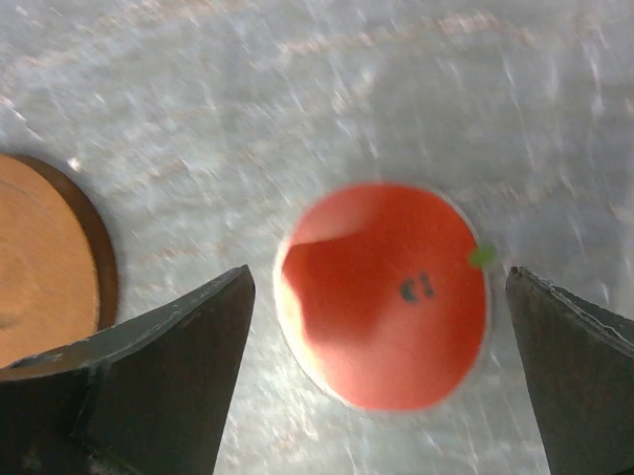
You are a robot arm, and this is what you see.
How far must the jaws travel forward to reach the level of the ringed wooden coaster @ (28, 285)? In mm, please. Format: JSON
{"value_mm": 19}
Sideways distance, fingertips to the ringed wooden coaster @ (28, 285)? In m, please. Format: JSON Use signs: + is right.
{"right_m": -0.149}
